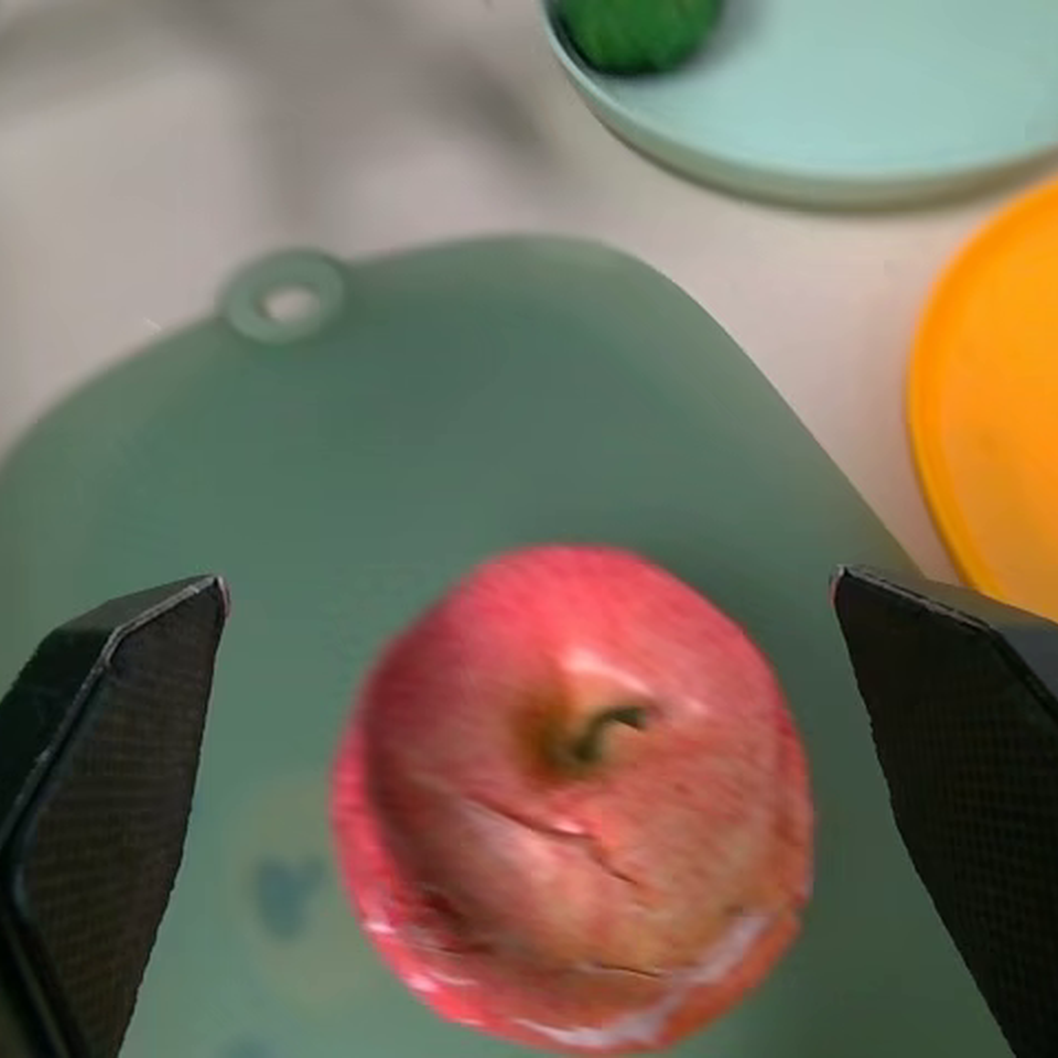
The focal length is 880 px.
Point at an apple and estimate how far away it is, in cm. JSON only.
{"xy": [576, 814], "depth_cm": 11.9}
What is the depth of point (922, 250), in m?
0.247
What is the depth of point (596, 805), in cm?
11.9
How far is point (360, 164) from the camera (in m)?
0.285
